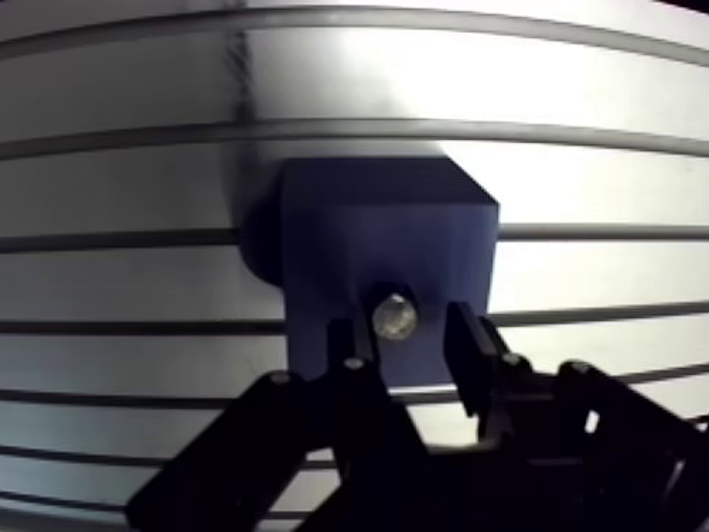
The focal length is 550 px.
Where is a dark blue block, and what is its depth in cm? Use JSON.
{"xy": [388, 218], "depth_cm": 17.6}
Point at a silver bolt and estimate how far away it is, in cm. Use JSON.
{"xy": [395, 313], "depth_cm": 18.2}
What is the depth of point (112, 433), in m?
0.306
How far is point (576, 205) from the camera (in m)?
0.248
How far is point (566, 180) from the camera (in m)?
0.243
